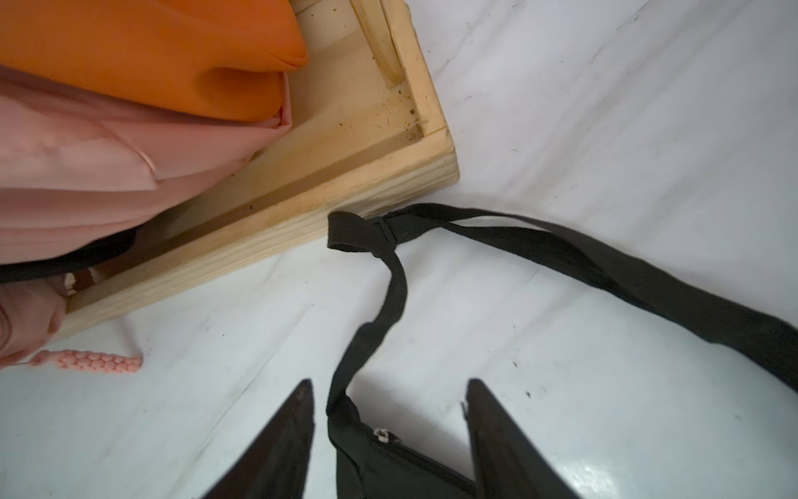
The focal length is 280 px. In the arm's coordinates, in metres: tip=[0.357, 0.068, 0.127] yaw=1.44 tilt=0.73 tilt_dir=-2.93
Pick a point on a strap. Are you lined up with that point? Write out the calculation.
Strap: pixel (719, 324)
Where the gripper would land if lowered vertically: (436, 350)
Offset right in the image: about 0.150 m
Offset up in the image: about 0.022 m
Image right, in the arm's axes = (cos(yaw), sin(yaw)) = (cos(1.44), sin(1.44)) = (0.130, 0.991)
Image up, in the arm's axes = (-sin(yaw), cos(yaw)) = (-0.991, 0.130)
Move = offset right * image right + offset up * image up = 0.150 * (0.130, 0.991) + 0.022 * (-0.991, 0.130) = (-0.002, 0.152) m
Target = tip + move = (0.357, 0.068) + (-0.002, 0.152) = (0.355, 0.220) m
Length of the move = sqrt((-0.002)^2 + 0.152^2) = 0.152 m
Lined up (within 0.02 m)? 0.152 >= 0.02, so no
